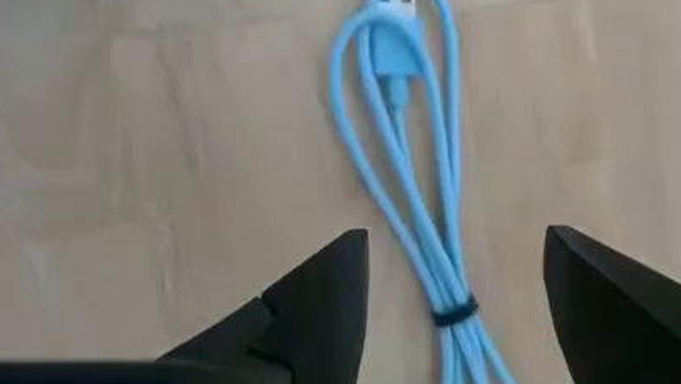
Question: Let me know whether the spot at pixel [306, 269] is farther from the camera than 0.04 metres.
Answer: yep

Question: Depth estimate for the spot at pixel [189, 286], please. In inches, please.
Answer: approximately 6.2 inches

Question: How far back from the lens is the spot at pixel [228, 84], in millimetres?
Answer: approximately 151 millimetres

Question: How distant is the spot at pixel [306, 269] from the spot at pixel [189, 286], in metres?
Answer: approximately 0.082 metres

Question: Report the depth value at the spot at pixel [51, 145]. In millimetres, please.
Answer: approximately 146 millimetres

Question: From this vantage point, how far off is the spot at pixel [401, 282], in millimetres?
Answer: approximately 169 millimetres

